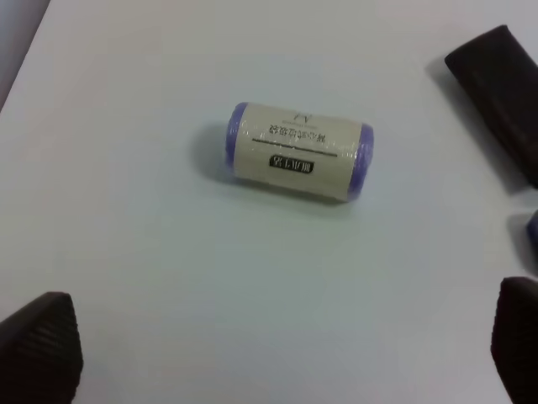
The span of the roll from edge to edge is sixty-three millimetres.
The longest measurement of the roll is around one hundred fourteen millimetres.
